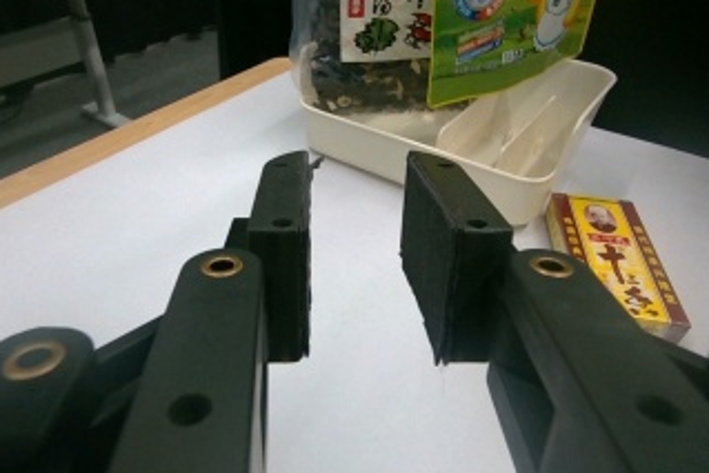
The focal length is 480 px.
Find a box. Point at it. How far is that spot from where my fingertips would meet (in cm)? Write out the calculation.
Where the fingertips would meet: at (347, 194), depth ≈ 10.8 cm
Box: at (596, 227), depth ≈ 34.2 cm
Forward = object depth - fingertip depth = 34.2 - 10.8 = 23.4 cm
Right of the fingertips ≈ 18.8 cm
Down from the fingertips ≈ 1.3 cm
Straight-line distance = √(forward² + right² + down²) = √(23.4² + 18.8² + 1.3²) = 30.0 cm
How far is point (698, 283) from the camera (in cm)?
33.3
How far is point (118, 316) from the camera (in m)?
0.30
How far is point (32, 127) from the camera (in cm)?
182.5
